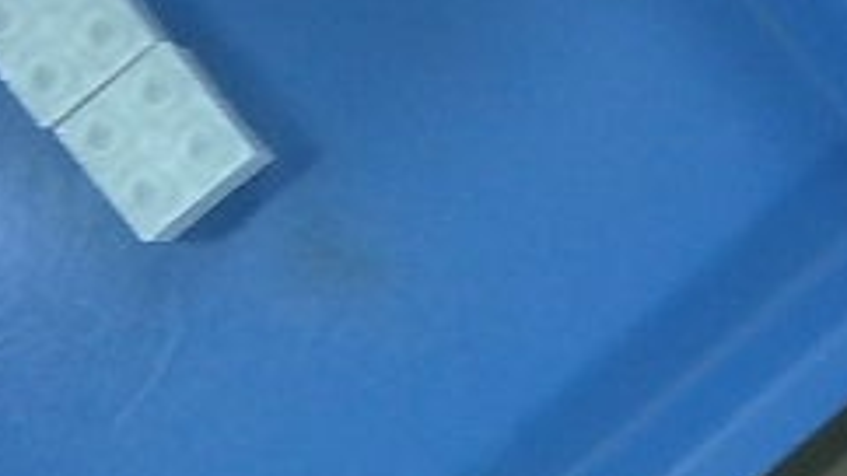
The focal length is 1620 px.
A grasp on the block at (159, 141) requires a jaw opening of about 33 mm.
